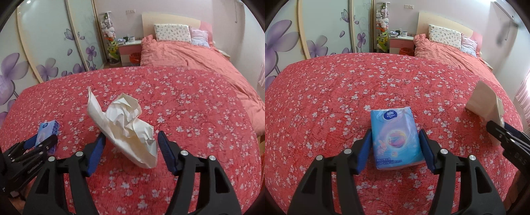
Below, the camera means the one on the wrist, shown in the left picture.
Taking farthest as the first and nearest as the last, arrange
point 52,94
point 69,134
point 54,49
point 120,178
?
point 54,49 → point 52,94 → point 69,134 → point 120,178

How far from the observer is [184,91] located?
195 mm

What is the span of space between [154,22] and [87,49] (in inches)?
48.99

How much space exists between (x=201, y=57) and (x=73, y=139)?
139.2cm

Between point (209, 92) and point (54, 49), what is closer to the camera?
point (209, 92)

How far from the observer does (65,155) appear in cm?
12.8

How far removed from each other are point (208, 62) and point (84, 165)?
1.33 meters

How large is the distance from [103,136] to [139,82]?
161 millimetres

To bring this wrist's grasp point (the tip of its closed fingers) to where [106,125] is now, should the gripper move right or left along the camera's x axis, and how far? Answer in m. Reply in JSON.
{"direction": "left", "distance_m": 0.026}

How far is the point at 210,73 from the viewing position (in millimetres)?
240

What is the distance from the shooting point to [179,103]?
175mm

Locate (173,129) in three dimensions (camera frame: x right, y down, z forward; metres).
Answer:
(0.063, 0.032, 0.144)

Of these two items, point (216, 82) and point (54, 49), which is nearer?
point (216, 82)

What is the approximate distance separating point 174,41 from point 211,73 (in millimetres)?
1543

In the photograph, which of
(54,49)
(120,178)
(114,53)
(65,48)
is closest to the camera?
(120,178)

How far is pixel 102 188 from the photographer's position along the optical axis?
0.10 m

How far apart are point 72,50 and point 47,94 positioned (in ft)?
3.74

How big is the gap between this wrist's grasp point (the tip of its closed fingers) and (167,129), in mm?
54

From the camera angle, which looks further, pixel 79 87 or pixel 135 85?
pixel 79 87

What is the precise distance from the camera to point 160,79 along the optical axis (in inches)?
9.02

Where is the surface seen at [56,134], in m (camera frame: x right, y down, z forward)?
(-0.146, 0.052, 0.152)

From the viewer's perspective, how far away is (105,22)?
50.47 inches

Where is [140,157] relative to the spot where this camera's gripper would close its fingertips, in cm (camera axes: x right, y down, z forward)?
(0.7, 1.7, -2.9)

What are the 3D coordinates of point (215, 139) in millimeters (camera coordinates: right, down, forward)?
(133, 50, 117)

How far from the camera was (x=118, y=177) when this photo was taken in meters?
0.11

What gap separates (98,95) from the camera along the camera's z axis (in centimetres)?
21.6

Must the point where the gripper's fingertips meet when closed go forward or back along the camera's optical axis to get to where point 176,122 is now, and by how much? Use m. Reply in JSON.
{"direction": "forward", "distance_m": 0.022}
